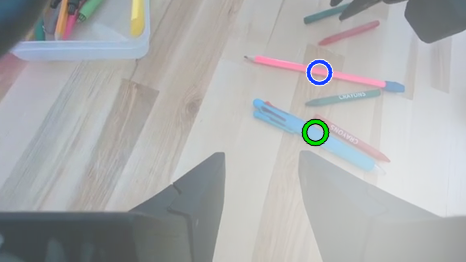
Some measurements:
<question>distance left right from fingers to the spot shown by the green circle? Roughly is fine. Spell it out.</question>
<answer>Right by sixty-four millimetres</answer>
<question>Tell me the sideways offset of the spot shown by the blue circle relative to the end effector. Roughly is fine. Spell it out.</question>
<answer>Right by seventy-six millimetres</answer>
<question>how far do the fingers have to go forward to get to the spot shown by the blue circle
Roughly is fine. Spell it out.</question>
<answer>One hundred ninety-one millimetres</answer>
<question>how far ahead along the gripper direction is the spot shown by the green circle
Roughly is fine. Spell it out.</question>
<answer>One hundred forty-two millimetres</answer>
